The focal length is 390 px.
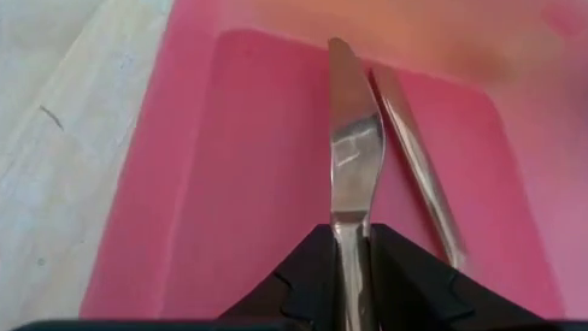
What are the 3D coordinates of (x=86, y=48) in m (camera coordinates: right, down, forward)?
(-0.081, -0.046, 0.157)

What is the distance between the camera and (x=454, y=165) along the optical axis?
187mm

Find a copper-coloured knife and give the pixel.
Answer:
(346, 153)

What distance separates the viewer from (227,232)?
0.135 meters

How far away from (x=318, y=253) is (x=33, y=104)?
117 millimetres

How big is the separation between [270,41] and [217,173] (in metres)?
0.080

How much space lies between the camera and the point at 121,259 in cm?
12.1

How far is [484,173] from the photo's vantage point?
19.0cm

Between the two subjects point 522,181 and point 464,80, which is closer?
point 522,181

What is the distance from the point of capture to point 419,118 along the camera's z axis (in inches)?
7.78

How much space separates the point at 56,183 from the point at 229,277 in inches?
2.47

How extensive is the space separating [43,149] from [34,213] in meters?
0.023

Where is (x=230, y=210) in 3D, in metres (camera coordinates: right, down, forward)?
(-0.022, 0.016, 0.139)

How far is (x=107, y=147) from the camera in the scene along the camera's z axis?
0.138 metres

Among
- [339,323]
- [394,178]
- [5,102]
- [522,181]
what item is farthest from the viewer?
[522,181]

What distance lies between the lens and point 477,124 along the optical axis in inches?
8.21

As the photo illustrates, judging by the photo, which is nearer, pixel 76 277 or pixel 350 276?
pixel 350 276

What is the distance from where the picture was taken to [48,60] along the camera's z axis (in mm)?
149
